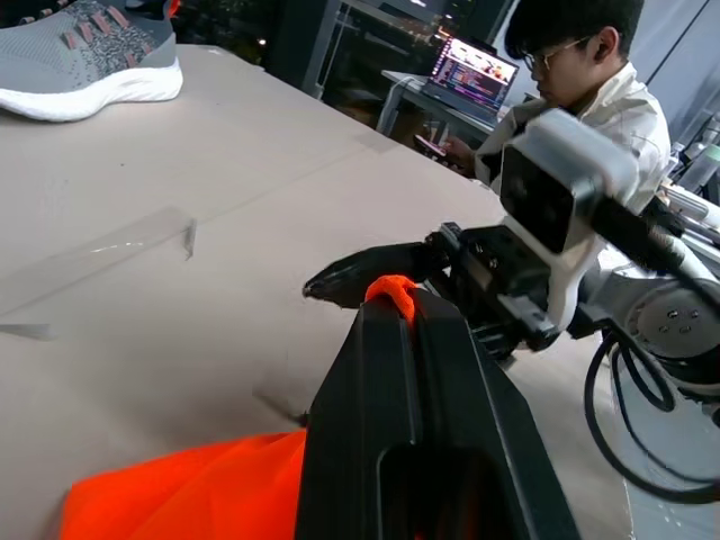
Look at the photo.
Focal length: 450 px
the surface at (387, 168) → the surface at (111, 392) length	490mm
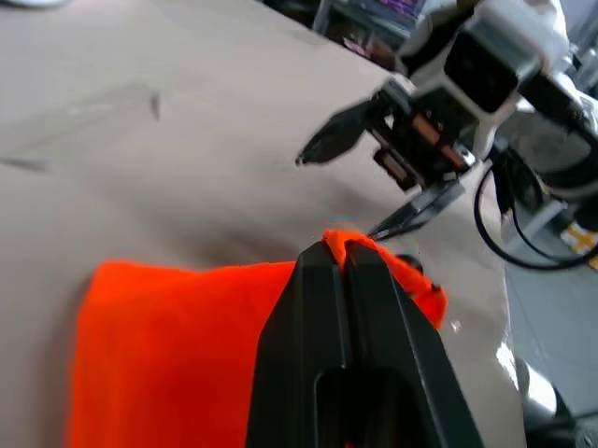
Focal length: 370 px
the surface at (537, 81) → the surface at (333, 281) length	160mm
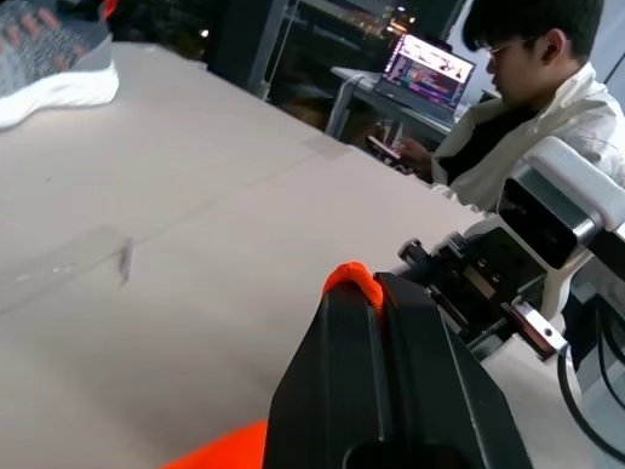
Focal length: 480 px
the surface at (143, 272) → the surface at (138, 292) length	23mm
